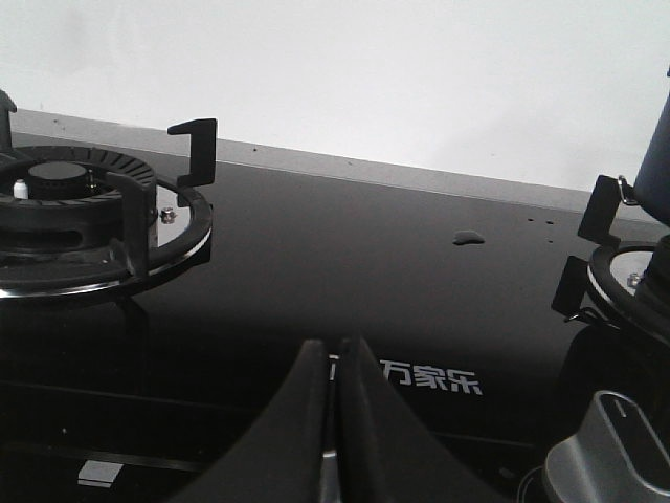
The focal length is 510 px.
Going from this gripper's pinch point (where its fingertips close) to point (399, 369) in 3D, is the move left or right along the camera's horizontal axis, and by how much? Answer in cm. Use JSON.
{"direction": "right", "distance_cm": 3.0}

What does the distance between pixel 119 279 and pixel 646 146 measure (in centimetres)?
54.7

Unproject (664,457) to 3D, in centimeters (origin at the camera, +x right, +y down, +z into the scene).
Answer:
(9.9, 6.8, 15.6)

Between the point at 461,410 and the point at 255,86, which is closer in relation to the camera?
the point at 461,410

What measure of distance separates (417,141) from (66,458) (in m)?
0.455

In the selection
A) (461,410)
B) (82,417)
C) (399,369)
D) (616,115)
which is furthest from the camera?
(616,115)

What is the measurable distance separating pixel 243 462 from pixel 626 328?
0.298m

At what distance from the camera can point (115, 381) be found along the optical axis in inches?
8.33

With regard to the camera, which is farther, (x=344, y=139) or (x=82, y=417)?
(x=344, y=139)

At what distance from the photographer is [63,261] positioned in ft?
0.888

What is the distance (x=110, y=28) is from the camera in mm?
511

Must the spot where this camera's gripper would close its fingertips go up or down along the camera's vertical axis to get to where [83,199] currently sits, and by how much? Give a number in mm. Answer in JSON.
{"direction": "up", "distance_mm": 50}

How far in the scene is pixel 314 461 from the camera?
0.228ft

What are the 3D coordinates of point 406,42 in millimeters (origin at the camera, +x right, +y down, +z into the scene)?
(71, -188, 519)

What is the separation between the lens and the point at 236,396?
21.2 centimetres

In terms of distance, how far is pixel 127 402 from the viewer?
20.2cm

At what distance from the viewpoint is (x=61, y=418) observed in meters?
0.192

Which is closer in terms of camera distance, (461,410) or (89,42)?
(461,410)

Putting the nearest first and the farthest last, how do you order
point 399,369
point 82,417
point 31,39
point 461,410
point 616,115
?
point 82,417, point 461,410, point 399,369, point 31,39, point 616,115

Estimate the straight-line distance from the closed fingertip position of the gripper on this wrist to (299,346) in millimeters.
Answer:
135

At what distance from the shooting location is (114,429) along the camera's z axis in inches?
7.51

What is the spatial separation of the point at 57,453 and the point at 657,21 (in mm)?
602

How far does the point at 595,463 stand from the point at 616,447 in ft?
0.039

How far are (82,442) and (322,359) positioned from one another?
129mm

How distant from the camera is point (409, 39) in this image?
20.37 inches

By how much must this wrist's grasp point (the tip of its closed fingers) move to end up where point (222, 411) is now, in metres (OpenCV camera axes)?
(-0.044, 0.038, 0.088)

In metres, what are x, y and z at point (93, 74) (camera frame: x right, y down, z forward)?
(-0.245, -0.158, 0.528)
